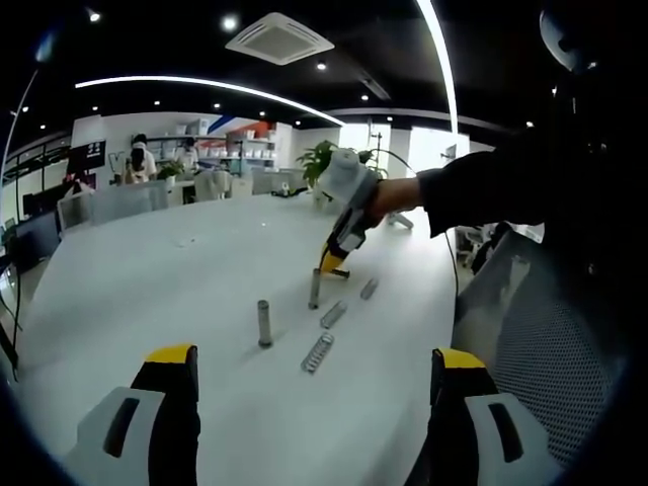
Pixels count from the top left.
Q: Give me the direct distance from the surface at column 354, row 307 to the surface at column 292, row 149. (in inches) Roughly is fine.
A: 262
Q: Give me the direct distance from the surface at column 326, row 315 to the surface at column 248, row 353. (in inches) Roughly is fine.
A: 5
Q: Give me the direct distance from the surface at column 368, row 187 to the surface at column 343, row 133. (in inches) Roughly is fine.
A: 240
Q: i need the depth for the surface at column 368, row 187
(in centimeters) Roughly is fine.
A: 29
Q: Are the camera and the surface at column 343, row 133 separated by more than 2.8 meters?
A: Yes
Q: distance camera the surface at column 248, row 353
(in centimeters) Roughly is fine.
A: 20
